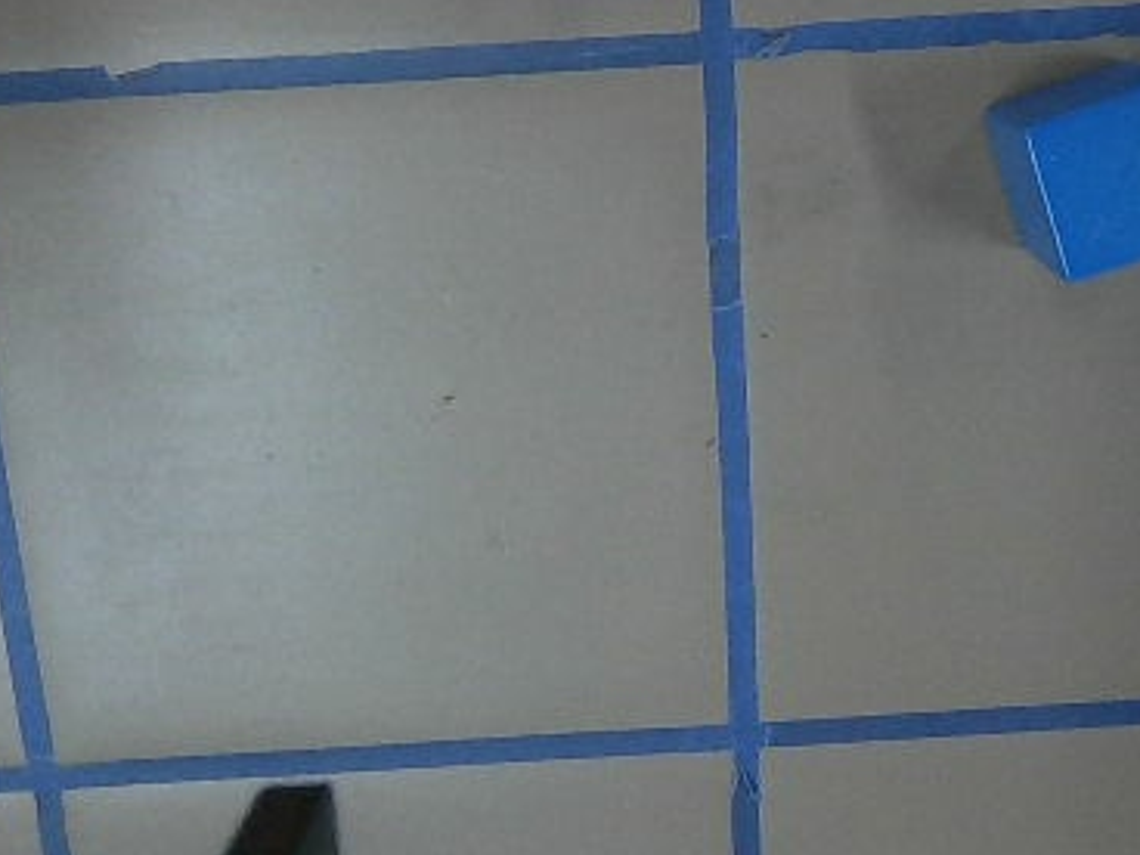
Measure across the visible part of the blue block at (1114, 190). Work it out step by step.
Actual span ≈ 5.8 cm
Endpoints: (1079, 78), (1137, 261)
Span in the image = sqrt((1137 - 1079)^2 + (261 - 78)^2) = 192 px
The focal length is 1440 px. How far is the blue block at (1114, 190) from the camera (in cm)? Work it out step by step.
Depth = focal length * actual span / span in the image = 1440 * 5.8 / 192 = 43.5 cm
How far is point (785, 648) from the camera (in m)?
0.50
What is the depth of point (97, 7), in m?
0.45
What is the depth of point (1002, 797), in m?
0.52
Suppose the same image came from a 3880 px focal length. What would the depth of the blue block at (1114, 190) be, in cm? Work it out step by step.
Depth = focal length * actual span / span in the image = 3880 * 5.8 / 192 = 117.2 cm
